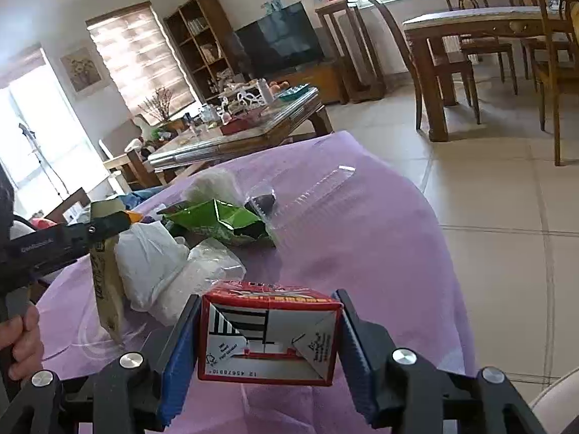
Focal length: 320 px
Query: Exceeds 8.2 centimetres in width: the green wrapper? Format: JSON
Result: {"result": false}
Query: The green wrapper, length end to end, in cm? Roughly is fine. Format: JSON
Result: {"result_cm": 10}
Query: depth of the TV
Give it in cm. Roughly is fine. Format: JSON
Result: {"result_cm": 324}
